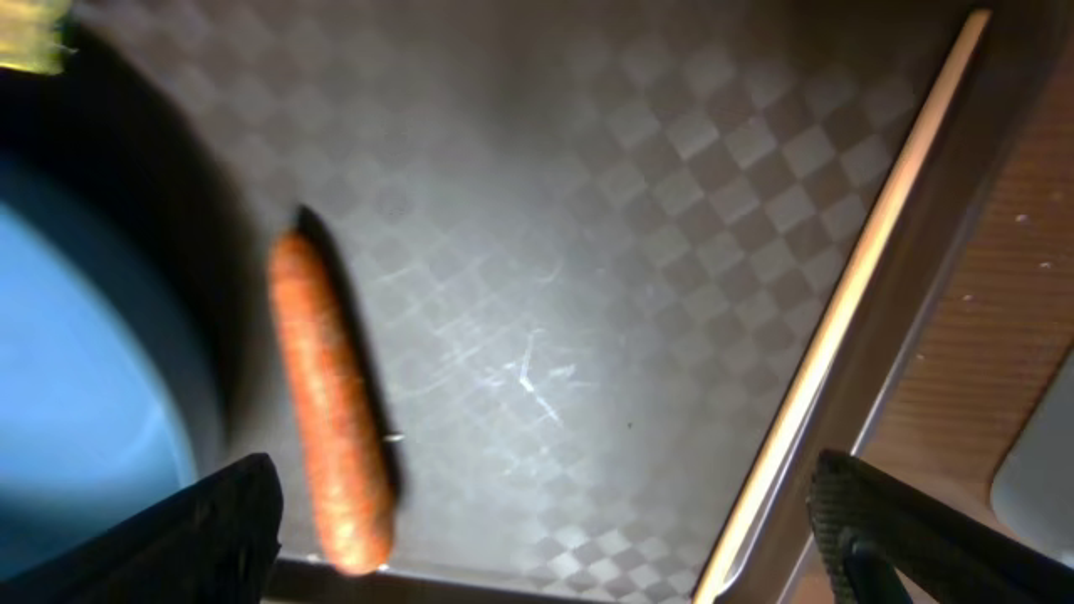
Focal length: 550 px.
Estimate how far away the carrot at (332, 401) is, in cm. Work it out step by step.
True size ~ 2.3 cm
Edge pixels: (296, 409), (365, 395)
Apparent size = sqrt((365 - 296)**2 + (409 - 395)**2) = 70 px
Distance from the camera = focal length * true size / apparent size = 550 * 2.3 / 70 = 18.1 cm
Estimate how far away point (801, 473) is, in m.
0.212
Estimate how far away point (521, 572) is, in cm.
24.2
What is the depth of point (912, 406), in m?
0.199
